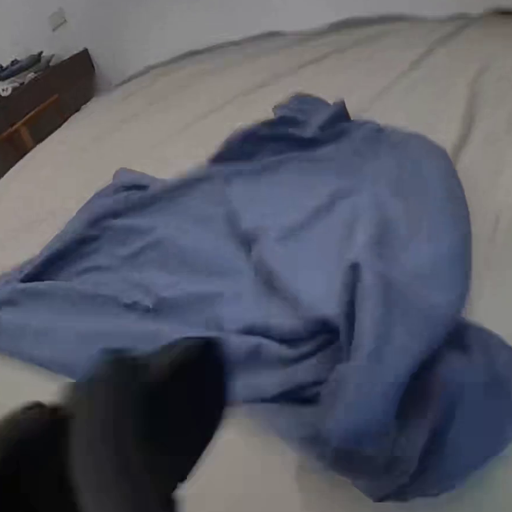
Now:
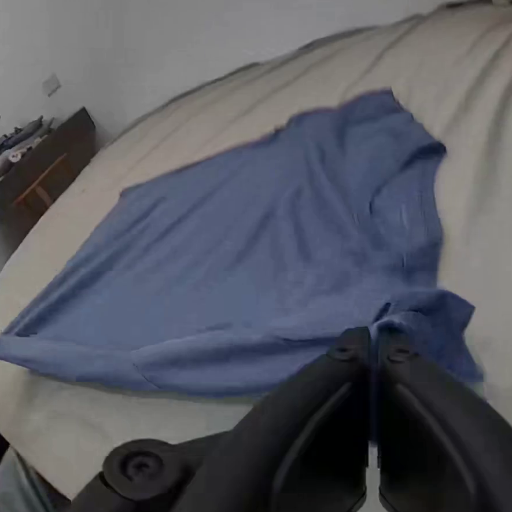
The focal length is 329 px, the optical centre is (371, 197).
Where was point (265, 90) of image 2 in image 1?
[284, 66]
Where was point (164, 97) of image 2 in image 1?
[171, 52]
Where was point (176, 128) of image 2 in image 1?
[174, 91]
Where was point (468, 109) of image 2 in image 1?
out of view
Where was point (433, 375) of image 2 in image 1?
on the gripper
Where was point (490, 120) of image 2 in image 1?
out of view
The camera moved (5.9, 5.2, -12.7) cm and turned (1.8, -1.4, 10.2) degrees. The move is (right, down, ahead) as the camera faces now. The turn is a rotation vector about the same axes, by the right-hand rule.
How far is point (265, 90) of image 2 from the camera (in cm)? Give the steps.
Match in image 1: (284, 66)
Lens distortion: too large to triangulate
Estimated depth ~ 87.3 cm
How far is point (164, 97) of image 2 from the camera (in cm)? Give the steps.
Match in image 1: (171, 52)
Lens distortion: too large to triangulate
Estimated depth ~ 140.7 cm
